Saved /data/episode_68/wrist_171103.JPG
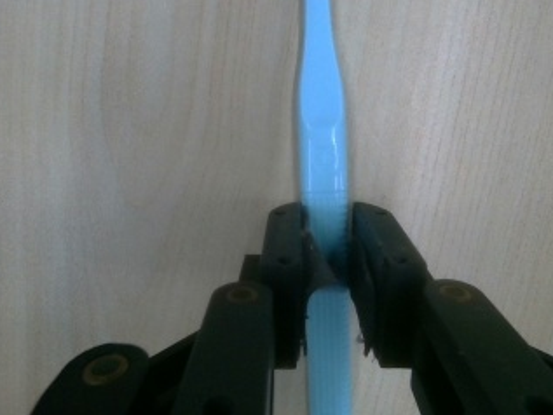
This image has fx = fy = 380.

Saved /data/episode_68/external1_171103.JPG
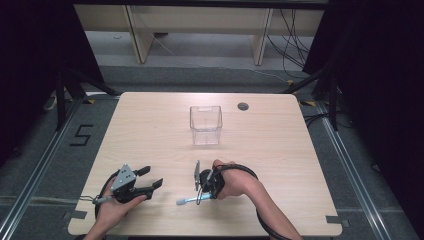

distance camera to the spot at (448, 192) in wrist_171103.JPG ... 4.2 inches
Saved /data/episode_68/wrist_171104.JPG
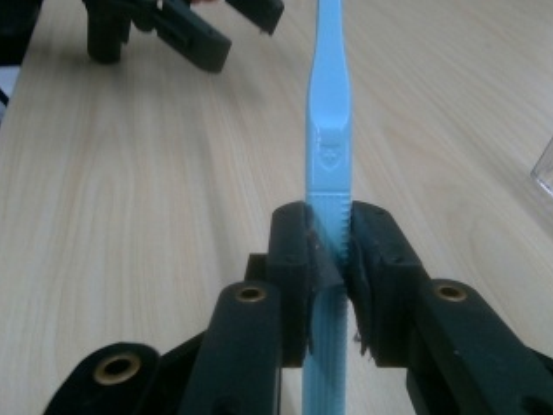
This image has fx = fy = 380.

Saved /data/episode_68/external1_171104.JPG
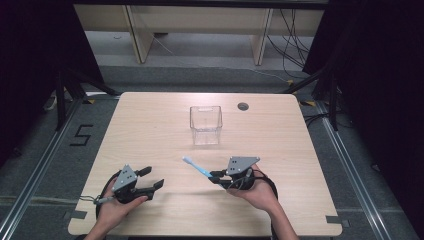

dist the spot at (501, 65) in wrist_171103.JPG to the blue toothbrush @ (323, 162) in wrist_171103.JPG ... 2.1 inches
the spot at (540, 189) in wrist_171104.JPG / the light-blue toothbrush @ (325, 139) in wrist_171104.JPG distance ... 7.7 inches
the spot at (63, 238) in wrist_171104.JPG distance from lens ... 7.5 inches
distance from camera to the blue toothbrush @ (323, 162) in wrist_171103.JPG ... 4.1 inches
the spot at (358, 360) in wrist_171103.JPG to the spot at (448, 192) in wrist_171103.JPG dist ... 2.3 inches
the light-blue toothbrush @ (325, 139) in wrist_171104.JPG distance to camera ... 3.2 inches
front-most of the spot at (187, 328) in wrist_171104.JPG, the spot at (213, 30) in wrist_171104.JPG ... the spot at (187, 328) in wrist_171104.JPG
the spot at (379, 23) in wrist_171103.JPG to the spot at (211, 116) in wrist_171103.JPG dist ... 2.0 inches
